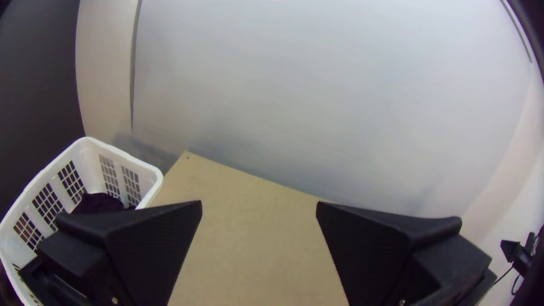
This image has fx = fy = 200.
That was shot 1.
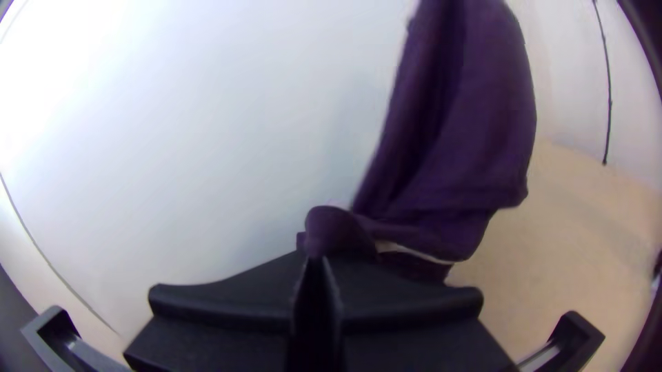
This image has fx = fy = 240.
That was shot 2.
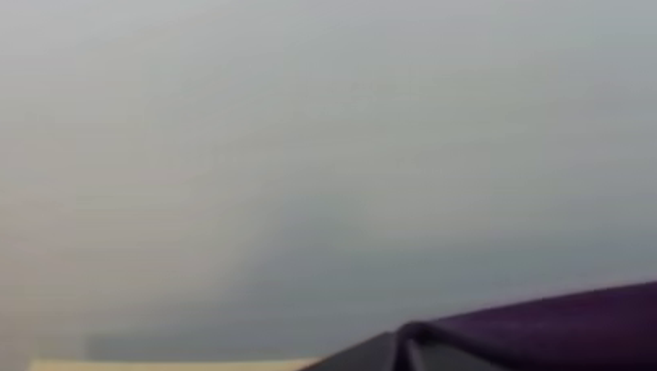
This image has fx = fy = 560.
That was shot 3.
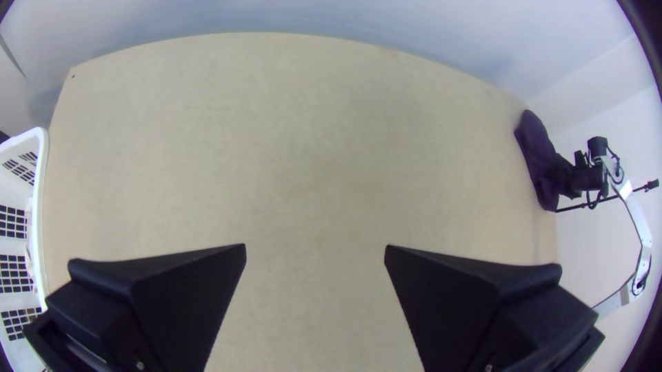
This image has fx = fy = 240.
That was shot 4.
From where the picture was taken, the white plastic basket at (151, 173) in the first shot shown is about 48 cm away.
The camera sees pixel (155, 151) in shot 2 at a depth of 44 cm.
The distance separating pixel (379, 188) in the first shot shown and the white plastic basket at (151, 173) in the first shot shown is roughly 80 cm.
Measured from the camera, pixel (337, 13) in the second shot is 45 cm away.
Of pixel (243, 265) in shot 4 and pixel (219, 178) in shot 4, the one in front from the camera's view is pixel (243, 265) in shot 4.
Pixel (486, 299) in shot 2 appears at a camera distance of 26 cm.
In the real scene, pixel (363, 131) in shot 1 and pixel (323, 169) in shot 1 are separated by 20 cm, point to point.
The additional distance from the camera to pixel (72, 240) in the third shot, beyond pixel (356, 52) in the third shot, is 11 cm.
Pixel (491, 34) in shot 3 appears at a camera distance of 38 cm.
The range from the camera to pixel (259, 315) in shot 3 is 52 cm.
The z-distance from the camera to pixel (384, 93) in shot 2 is 56 cm.
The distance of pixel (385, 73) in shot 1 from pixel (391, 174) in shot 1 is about 38 cm.
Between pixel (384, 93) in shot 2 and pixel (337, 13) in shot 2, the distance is 24 cm.
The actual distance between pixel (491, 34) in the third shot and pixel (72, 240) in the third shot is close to 42 cm.
